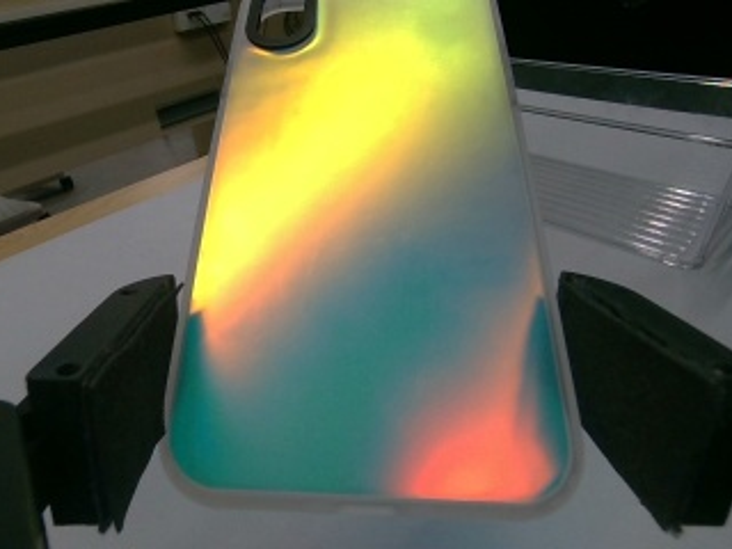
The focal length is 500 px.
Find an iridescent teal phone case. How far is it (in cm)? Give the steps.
Position in the image: (369, 390)
Edges: (198, 249), (541, 254)
Apparent span = sqrt((541 - 198)**2 + (254 - 249)**2) = 343 px
Real span ~ 6.4 cm
Depth = focal length * real span / apparent span = 500 * 6.4 / 343 = 9.3 cm
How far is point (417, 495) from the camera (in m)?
0.081
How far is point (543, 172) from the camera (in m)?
0.376
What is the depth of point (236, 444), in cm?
8.3
